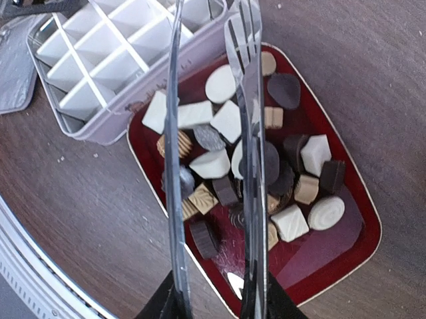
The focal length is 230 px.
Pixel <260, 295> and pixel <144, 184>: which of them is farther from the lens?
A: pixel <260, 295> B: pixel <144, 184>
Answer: B
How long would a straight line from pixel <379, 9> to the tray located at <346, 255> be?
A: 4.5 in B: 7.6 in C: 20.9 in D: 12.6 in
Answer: D
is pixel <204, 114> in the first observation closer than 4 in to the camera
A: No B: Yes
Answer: A
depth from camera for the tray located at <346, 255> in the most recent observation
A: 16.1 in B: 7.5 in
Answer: B
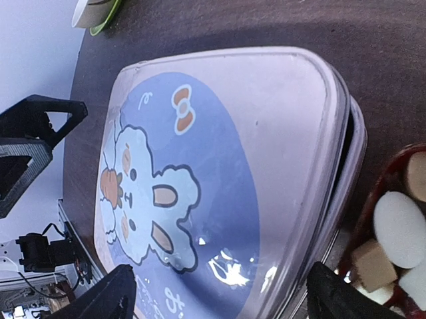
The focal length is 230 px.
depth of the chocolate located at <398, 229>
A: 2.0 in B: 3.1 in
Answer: B
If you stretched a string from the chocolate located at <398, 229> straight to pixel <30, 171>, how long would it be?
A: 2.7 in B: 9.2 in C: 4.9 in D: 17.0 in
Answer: B
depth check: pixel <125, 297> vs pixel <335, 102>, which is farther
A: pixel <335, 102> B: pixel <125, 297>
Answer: B
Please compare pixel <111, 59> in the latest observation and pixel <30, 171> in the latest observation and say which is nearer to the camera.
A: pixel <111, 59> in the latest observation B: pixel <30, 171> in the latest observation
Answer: B
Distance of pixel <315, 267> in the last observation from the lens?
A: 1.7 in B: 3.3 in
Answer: B
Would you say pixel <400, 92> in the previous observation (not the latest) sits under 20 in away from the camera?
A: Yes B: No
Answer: A
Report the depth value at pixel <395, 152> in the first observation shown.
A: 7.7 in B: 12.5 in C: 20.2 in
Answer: A
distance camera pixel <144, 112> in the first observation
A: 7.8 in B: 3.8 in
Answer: A
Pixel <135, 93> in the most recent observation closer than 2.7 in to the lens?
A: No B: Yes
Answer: A
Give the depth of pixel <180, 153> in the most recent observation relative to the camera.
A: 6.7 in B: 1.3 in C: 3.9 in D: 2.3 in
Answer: C
